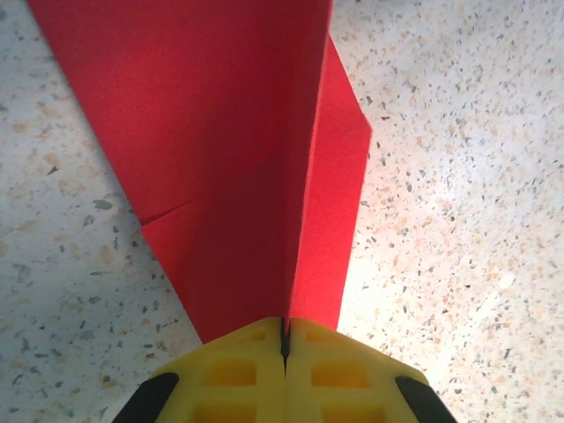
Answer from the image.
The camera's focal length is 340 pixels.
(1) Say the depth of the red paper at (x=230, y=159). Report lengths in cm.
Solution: 11.6 cm.
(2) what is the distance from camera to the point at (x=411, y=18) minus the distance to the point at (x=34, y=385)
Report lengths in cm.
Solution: 5.5 cm.
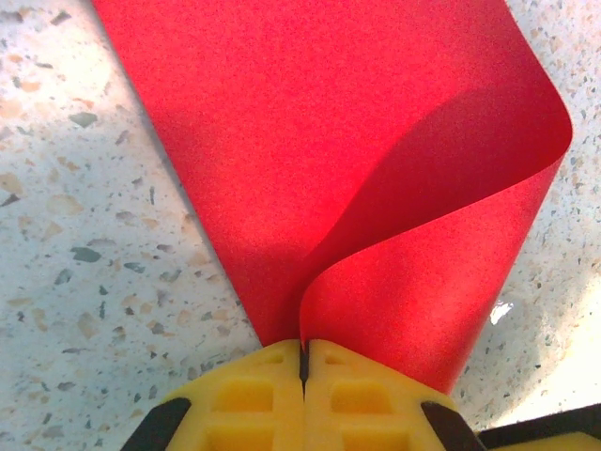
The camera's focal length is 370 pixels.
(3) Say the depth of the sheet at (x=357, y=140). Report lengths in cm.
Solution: 9.1 cm.
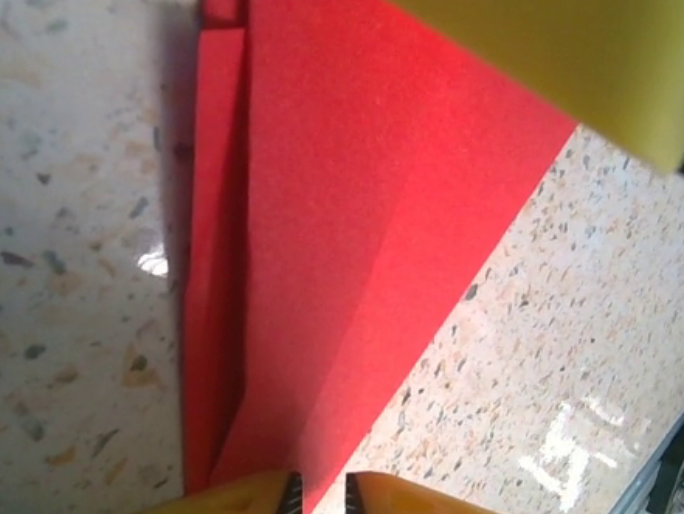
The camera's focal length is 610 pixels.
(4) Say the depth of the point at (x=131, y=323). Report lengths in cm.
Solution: 6.3 cm.
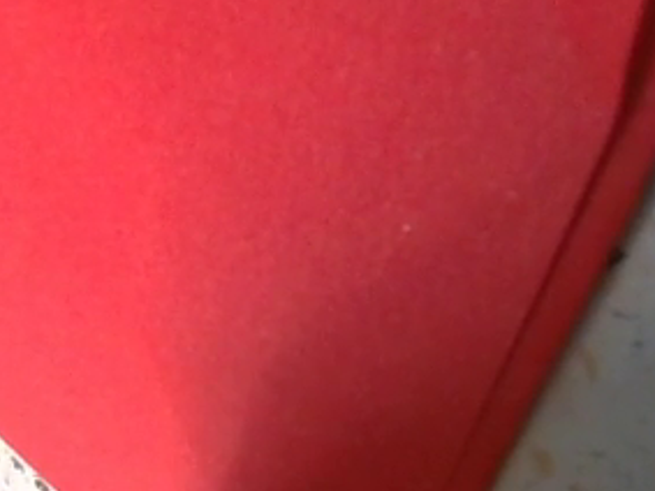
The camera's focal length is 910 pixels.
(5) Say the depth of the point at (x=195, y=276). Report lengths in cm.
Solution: 7.6 cm.
